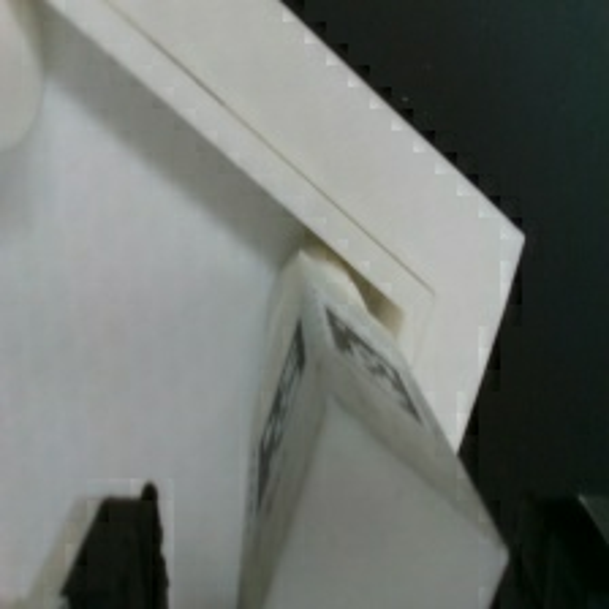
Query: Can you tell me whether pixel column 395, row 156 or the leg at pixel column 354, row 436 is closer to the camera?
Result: leg at pixel column 354, row 436
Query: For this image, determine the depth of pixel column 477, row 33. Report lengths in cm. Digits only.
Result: 14.7
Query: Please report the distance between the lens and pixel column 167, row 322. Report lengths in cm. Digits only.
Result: 15.2
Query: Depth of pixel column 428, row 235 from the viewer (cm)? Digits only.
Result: 12.6
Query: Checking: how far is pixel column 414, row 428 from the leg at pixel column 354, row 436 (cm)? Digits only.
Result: 2.1
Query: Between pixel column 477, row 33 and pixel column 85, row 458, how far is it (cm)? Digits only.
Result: 16.1
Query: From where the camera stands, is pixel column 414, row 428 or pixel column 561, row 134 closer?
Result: pixel column 414, row 428
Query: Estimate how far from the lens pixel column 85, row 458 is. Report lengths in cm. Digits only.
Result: 15.6
